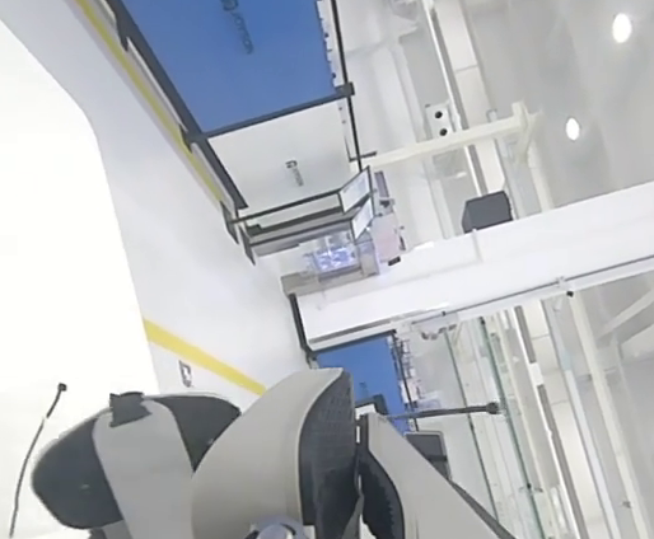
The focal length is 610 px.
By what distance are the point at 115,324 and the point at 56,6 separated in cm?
186.4

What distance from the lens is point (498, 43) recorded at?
19.913 ft

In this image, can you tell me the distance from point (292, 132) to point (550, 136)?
300.0 centimetres

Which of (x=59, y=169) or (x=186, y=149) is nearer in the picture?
(x=59, y=169)

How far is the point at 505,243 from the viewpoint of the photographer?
418.0 centimetres

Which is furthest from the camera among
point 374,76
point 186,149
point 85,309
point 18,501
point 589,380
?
point 374,76

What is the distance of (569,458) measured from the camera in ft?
16.72

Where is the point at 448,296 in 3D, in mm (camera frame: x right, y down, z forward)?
(929, 219, 4364)

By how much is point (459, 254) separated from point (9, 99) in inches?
155.44

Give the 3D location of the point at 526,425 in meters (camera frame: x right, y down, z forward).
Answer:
(1.929, 1.480, 5.231)

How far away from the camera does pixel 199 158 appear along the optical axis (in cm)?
344.6

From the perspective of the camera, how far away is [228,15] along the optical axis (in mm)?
2684

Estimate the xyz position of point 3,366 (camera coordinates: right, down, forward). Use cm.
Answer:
(-21.7, 6.6, 38.8)

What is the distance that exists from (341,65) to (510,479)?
388.9cm

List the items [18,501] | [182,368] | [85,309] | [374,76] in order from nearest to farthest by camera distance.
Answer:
[18,501] → [85,309] → [182,368] → [374,76]

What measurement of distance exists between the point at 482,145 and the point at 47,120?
19.011 ft

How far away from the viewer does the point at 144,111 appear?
2.68 m

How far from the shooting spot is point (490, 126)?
5.57 metres

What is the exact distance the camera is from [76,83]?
2.06 meters

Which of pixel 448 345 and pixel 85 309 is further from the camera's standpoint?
pixel 448 345

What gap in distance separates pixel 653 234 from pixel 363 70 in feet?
10.38

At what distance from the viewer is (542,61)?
556.6 cm
